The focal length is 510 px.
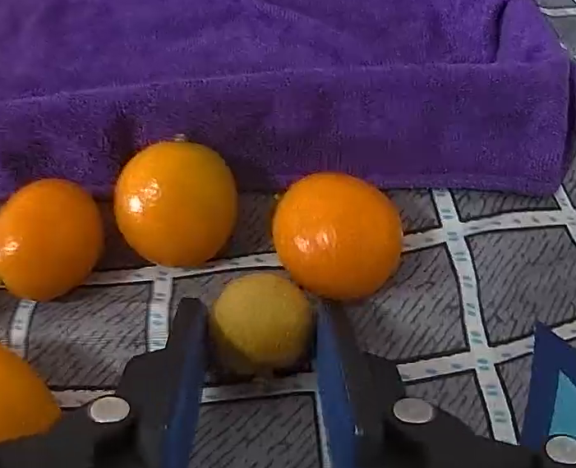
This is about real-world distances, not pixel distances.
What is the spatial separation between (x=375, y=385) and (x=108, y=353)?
2.91 inches

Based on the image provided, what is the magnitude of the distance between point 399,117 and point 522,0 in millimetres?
78

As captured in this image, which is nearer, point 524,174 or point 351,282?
point 351,282

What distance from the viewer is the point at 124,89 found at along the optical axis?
0.430 feet

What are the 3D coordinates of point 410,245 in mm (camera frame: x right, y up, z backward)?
(34, -4, -140)

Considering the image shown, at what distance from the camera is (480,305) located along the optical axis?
0.13 meters

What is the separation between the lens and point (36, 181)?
143mm

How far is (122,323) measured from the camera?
130mm

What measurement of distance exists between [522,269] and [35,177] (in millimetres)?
148

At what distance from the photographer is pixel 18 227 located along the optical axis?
0.12 meters

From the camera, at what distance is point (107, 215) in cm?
15.2

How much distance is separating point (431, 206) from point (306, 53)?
8.1 cm

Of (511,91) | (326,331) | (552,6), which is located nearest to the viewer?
(326,331)

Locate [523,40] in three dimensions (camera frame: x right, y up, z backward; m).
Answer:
(0.080, 0.063, -0.148)

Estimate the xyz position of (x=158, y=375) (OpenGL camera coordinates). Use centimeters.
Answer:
(-2.4, -2.7, -8.9)

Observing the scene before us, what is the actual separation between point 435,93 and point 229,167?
62 mm

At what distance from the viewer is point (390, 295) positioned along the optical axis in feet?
0.43

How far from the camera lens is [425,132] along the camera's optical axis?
0.451 ft

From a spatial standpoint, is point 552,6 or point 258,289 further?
point 552,6

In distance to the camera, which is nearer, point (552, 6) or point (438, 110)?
point (438, 110)

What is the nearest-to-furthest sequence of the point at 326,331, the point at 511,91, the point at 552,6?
the point at 326,331 < the point at 511,91 < the point at 552,6

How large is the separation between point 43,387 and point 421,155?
0.12 metres

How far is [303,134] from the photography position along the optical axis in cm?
13.9
